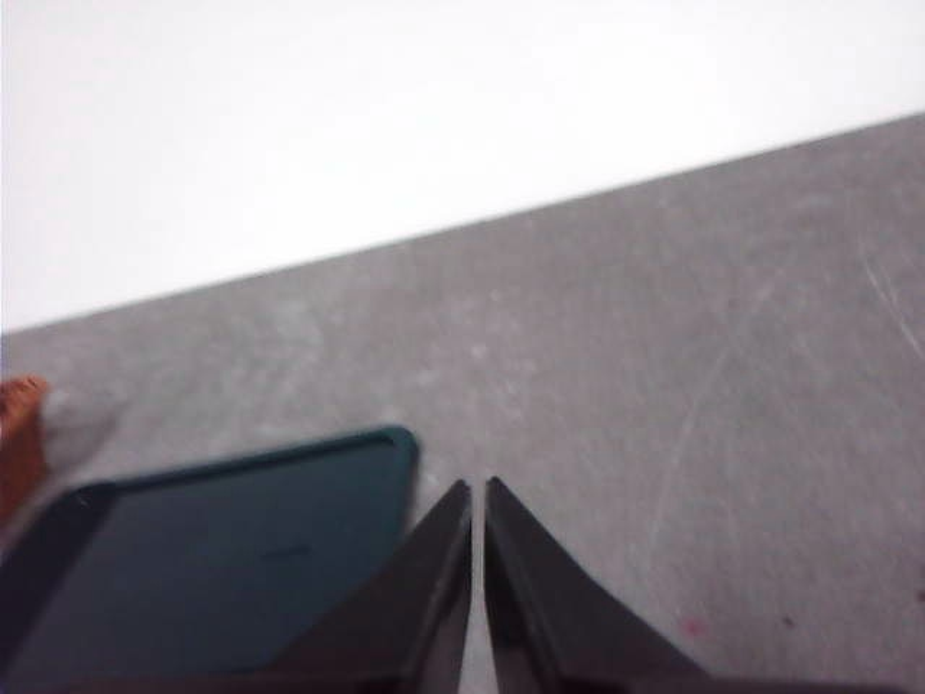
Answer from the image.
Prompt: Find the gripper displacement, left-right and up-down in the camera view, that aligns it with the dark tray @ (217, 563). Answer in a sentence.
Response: Getting the TCP in line with the dark tray @ (217, 563) takes 0.144 m left and 0.174 m down.

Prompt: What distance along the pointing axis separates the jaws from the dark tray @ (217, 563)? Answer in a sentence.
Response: In the pointing direction, the distance still to close between the jaws and the dark tray @ (217, 563) is 0.193 m.

